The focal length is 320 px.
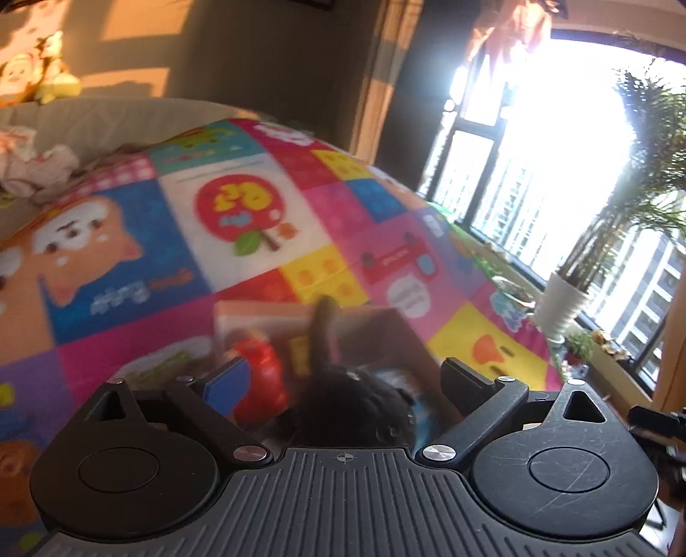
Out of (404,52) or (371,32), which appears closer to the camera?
(371,32)

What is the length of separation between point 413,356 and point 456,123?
10.925ft

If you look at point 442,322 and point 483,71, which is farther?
point 483,71

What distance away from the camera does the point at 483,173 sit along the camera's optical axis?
2.611m

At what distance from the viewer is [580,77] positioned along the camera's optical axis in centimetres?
155.2

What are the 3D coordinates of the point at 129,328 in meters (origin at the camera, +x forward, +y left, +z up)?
(0.260, 0.208, -0.044)

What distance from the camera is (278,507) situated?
4.5 centimetres

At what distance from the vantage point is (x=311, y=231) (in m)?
0.454

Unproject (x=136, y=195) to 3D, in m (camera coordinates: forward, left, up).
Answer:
(0.343, 0.268, 0.114)

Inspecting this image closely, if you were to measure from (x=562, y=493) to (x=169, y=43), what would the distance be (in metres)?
1.443

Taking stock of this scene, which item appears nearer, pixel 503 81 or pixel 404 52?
pixel 404 52

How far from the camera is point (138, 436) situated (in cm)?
5.9

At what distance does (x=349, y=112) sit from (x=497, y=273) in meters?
1.757

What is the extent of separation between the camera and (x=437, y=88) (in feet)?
3.234

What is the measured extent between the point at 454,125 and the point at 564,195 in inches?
58.34

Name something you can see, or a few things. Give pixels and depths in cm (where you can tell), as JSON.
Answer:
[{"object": "black plush toy", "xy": [347, 407], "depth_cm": 17.8}, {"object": "bright patchwork play mat", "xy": [129, 257], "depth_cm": 29.7}, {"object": "open cardboard box", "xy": [257, 306], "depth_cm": 28.3}, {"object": "red toy", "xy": [257, 377]}]

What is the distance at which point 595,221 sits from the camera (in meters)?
1.471

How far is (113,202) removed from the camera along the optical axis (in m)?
0.318
